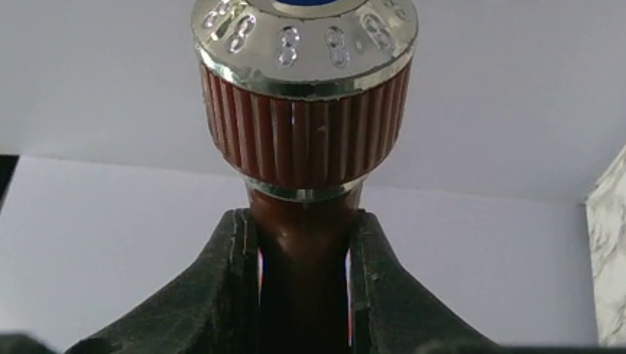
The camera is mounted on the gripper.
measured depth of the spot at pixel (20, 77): 82.6cm
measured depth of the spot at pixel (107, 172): 104.0cm
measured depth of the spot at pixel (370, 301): 9.1cm
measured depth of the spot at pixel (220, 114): 10.4cm
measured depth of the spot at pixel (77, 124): 92.8cm
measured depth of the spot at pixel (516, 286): 94.7cm
